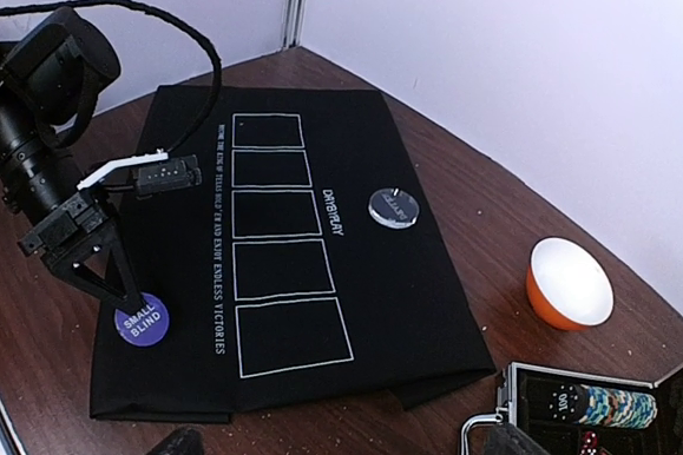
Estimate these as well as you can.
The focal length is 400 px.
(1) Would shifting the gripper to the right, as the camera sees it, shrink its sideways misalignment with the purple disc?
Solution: no
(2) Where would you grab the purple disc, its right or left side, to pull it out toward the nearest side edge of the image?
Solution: left
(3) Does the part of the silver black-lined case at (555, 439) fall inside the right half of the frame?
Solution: yes
